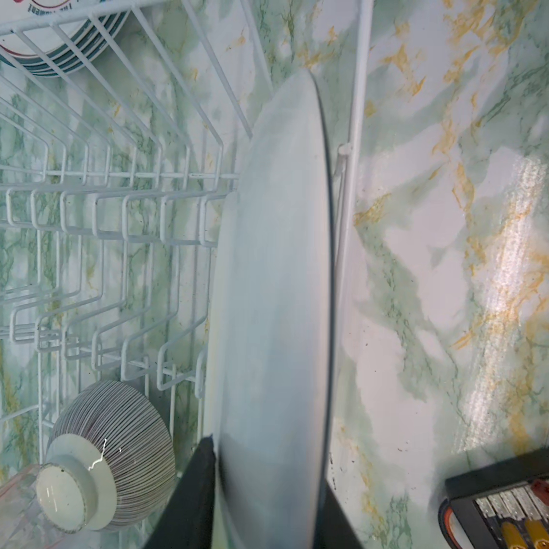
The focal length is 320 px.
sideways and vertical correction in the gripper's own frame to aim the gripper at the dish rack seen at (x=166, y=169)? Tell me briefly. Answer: Move 67 millimetres left and 34 millimetres up.
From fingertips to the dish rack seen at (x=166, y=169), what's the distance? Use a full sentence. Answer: Right now, the dish rack is 234 millimetres from the gripper tips.
